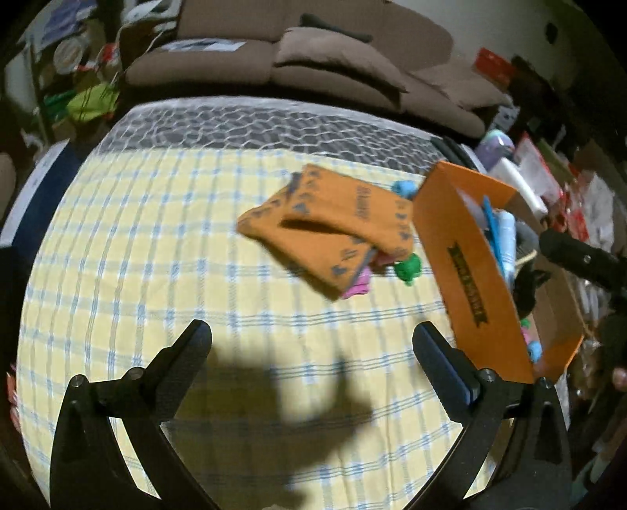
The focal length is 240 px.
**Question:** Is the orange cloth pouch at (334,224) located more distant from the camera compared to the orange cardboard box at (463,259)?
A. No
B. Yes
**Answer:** A.

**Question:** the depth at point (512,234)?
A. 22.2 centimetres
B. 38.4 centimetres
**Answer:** A.

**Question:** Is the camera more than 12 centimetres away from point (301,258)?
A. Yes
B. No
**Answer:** A.

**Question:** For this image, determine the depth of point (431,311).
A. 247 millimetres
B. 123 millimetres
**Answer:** A.

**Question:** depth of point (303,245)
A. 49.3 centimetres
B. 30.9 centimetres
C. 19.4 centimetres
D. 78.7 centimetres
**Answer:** C.

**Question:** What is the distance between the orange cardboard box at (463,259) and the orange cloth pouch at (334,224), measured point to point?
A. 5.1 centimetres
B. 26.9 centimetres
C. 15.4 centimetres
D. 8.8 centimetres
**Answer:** C.

